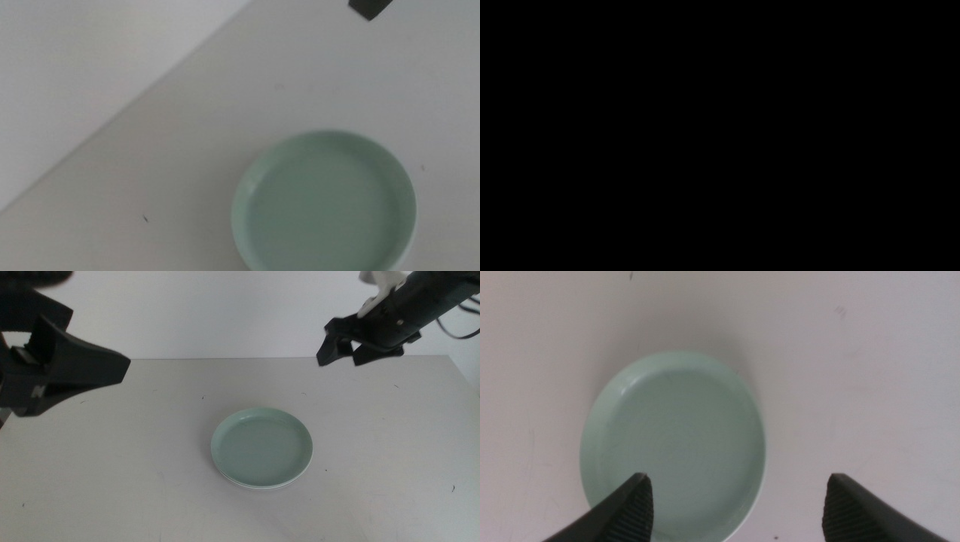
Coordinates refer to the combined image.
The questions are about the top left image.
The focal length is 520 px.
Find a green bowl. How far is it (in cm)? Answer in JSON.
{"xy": [325, 212], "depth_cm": 55.3}
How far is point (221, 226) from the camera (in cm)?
57.0
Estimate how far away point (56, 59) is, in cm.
55.8
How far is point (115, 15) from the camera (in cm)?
57.5
